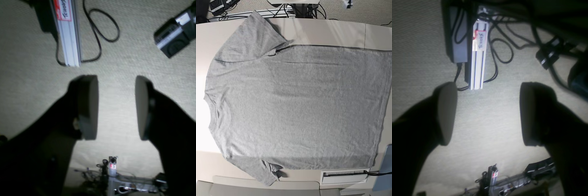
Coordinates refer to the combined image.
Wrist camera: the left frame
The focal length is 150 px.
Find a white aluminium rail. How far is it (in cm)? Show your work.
Pixel: (66, 32)
Edges: (58, 34), (78, 30)
Apparent size = sqrt((78 - 58)^2 + (34 - 30)^2) = 20 px
Physical size: about 8.0 cm
Depth = focal length * physical size / apparent size = 150 * 8.0 / 20 = 60.0 cm
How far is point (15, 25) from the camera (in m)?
0.677
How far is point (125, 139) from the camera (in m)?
1.078
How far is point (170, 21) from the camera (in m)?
0.562
